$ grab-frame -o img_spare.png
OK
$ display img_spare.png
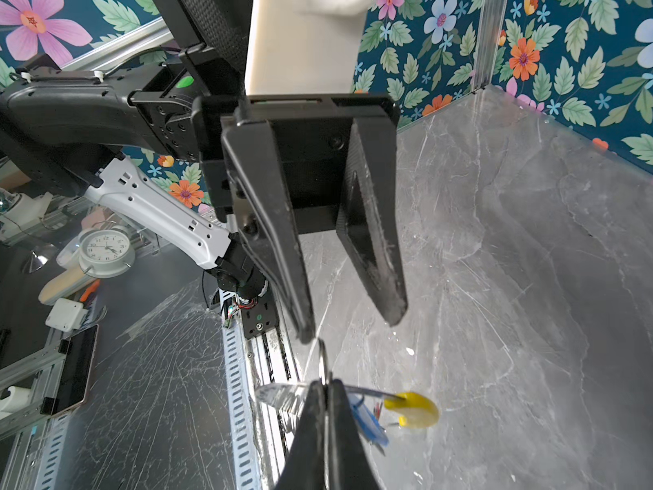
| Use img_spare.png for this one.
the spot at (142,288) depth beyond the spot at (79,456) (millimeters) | 175 |
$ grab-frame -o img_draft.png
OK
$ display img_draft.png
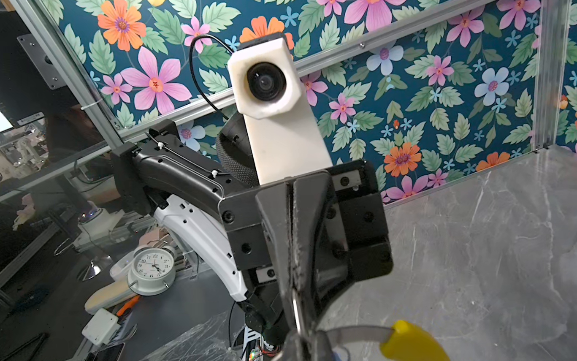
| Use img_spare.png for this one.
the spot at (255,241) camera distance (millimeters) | 135 |
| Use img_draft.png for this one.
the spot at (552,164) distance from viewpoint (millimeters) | 649 |
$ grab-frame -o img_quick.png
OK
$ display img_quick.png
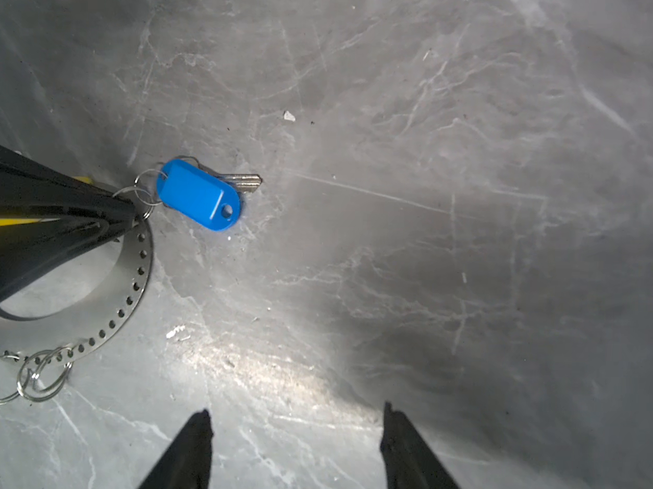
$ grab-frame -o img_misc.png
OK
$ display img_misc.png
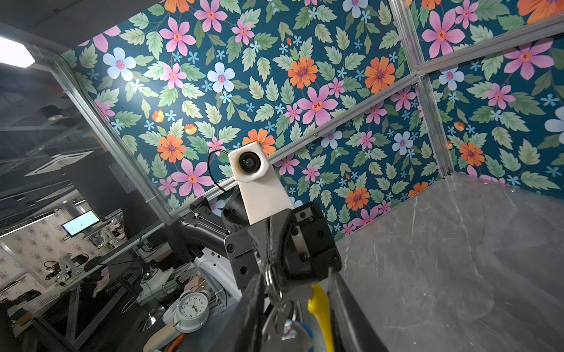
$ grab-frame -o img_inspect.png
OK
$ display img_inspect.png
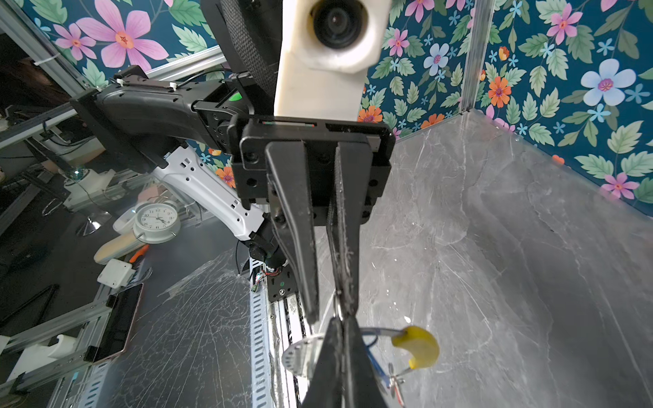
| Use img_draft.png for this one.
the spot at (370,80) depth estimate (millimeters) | 676 |
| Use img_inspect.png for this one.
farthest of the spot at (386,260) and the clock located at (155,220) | clock located at (155,220) |
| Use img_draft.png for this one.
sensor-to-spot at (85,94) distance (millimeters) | 635 |
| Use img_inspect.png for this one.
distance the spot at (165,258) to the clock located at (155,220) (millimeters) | 109 |
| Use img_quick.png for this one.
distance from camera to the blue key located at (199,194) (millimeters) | 161 |
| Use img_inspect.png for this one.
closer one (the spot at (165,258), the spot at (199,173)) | spot at (199,173) |
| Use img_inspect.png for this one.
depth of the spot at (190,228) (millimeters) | 736 |
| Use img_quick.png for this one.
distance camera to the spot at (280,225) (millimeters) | 160 |
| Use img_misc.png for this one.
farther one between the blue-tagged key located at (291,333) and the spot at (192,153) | spot at (192,153) |
